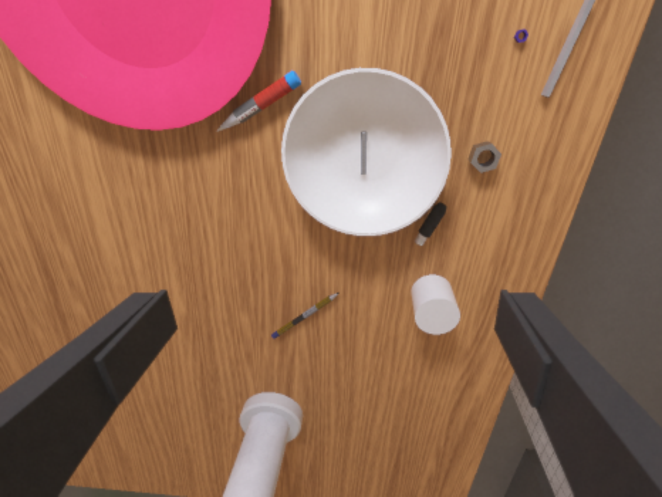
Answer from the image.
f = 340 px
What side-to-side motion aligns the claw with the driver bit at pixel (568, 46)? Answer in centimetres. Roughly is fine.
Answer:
18 cm to the right.
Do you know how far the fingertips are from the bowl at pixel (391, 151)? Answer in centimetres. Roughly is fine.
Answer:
27 cm.
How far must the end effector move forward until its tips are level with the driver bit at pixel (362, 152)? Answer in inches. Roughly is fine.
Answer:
11 in.
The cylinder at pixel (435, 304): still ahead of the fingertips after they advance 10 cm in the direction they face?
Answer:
Yes.
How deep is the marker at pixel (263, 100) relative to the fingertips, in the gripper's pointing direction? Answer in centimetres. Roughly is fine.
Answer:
26 cm.
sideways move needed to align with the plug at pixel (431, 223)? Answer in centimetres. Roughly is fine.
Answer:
7 cm to the right.
